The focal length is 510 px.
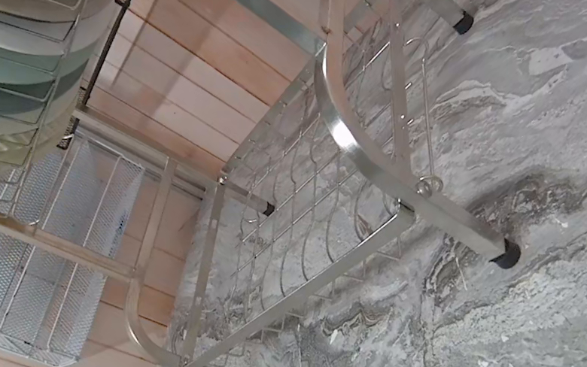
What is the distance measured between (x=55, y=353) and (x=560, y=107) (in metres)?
0.679

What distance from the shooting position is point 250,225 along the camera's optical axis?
0.712 meters

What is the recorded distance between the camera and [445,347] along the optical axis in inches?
12.73

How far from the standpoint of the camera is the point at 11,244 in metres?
0.714

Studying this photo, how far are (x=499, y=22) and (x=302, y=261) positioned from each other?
0.276 meters

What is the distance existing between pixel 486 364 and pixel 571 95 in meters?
0.168

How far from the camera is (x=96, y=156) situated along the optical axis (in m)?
0.827

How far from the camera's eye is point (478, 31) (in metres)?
0.452

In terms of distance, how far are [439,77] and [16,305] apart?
24.30 inches

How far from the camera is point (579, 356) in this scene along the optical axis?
0.251m

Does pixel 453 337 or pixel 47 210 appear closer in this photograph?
pixel 453 337

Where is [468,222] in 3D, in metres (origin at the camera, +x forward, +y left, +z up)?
(0.296, -0.100, -0.023)

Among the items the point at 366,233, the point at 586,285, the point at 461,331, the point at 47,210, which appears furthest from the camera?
the point at 47,210

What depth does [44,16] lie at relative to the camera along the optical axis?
0.283 meters

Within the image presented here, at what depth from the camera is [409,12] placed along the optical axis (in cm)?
57.6

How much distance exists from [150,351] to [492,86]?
0.366 m

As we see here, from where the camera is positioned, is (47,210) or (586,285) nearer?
(586,285)

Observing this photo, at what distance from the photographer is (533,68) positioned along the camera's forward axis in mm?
375

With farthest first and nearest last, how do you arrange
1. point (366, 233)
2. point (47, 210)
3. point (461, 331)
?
point (47, 210)
point (366, 233)
point (461, 331)

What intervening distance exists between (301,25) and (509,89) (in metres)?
0.182

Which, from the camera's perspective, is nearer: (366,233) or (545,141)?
(545,141)

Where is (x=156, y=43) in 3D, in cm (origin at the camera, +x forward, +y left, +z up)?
(78.0, 20.9, 19.0)

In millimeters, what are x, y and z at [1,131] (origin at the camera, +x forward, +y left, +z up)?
(334, 194, 30)
